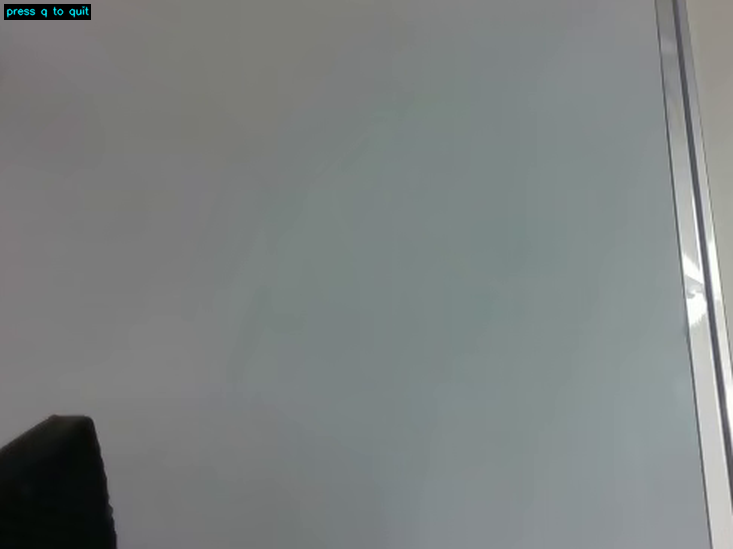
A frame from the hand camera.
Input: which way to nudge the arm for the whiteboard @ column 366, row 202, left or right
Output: Left
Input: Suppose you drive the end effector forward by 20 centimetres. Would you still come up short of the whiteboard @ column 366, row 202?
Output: Yes
